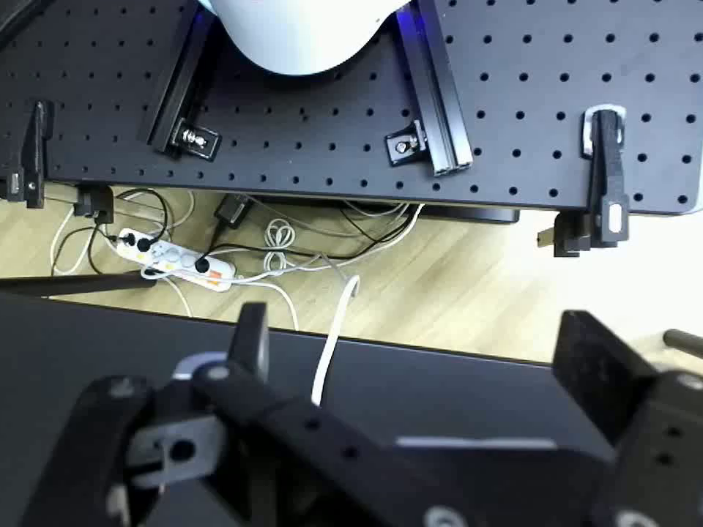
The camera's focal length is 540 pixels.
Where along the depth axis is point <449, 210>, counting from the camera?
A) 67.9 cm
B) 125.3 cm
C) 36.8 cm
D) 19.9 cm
B
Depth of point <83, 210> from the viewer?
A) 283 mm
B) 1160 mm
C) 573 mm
C
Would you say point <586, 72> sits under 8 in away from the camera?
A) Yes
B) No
B
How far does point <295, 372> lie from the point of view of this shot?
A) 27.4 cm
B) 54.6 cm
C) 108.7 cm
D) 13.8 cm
B
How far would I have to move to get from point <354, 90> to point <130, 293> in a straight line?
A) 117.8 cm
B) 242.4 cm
A
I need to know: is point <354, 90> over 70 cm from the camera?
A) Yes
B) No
B
